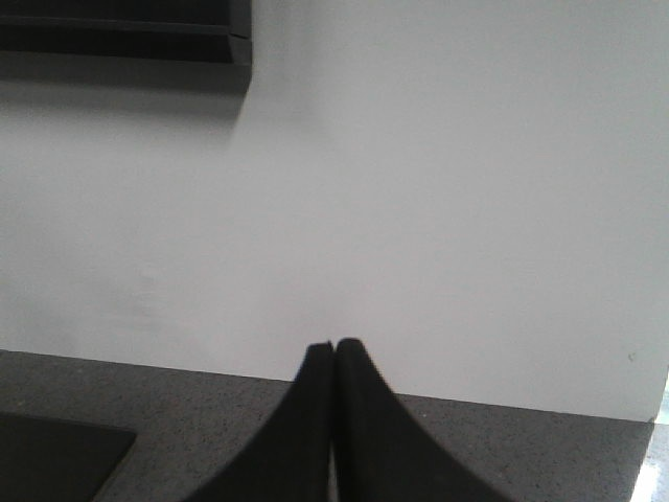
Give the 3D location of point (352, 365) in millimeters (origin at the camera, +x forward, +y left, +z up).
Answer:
(99, -3, -24)

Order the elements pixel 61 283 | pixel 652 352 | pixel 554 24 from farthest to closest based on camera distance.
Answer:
pixel 61 283 → pixel 652 352 → pixel 554 24

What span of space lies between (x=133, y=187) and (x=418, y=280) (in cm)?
29.1

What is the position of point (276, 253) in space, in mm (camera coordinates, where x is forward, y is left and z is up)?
(503, 61, -13)

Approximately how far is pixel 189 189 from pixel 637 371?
458 mm

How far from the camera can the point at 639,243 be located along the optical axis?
0.451 m

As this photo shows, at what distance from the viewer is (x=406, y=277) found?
1.612 feet

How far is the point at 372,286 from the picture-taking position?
0.498m

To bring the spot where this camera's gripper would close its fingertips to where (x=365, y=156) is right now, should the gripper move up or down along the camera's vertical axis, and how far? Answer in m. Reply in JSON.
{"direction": "up", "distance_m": 0.109}

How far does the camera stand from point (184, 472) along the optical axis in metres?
0.409

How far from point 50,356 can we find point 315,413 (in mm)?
572

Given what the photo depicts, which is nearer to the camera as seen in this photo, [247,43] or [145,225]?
[247,43]

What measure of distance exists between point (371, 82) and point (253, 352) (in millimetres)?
293

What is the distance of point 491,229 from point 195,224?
0.927 ft

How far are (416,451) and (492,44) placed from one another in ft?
1.376

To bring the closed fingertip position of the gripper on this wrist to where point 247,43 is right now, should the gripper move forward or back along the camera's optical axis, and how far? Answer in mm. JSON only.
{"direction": "forward", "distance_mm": 302}

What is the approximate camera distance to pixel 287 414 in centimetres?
8.2

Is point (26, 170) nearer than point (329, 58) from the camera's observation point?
No

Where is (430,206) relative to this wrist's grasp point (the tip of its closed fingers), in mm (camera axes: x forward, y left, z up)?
(353, -84, 63)

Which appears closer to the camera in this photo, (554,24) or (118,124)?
(554,24)

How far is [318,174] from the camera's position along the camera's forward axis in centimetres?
47.9

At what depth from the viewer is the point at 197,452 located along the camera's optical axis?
430mm

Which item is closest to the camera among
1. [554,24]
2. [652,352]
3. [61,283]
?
[554,24]

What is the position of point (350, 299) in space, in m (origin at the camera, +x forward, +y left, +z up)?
(0.505, -0.012, -0.059)

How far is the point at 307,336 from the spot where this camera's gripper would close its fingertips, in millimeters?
410

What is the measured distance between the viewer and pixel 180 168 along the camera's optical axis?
49.2 cm

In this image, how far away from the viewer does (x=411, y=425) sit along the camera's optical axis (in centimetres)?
7.9
